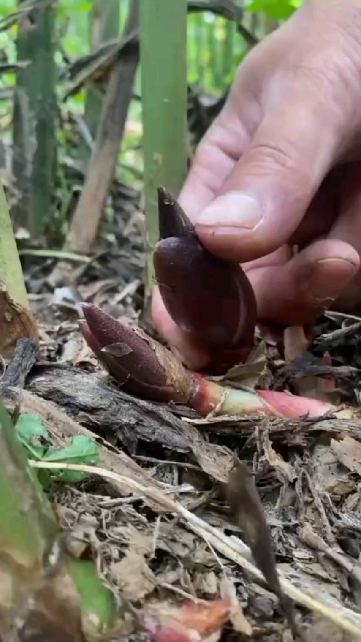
Operator: Tell me the actual length of the dried plant debris near <256, 531>. Round it. Spell it out.
Robot: two inches
Operator: How wide must the gripper open to fit around the dark purple bud near <201, 283>? Round it. Spell it out.
Robot: one inch
Operator: Give an estimate of the distance between the dried plant debris near <256, 531> and the dark purple bud near <201, 283>. Round it. Spell it out.
Robot: four inches
Operator: Which is farther from the spot the photo was taken from, the dark purple bud near <201, 283> or the dried plant debris near <256, 531>?
Robot: the dark purple bud
